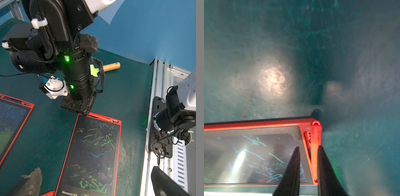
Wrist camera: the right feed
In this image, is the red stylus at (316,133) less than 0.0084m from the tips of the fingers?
no
